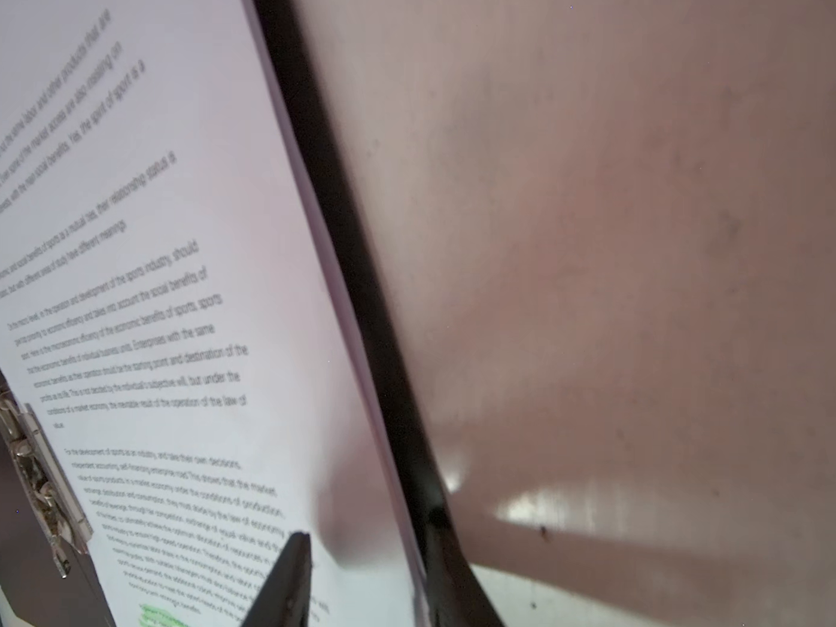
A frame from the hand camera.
Lining the jaws up with the files seen at x=152, y=215 requires a translation of 4.9 centimeters to the left and 6.6 centimeters up.
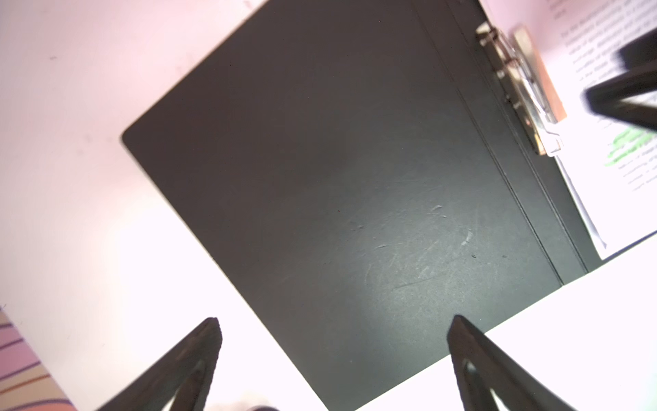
Lining the jaws up with the metal clip requires a translation of 14.2 centimeters to the right and 8.1 centimeters up.
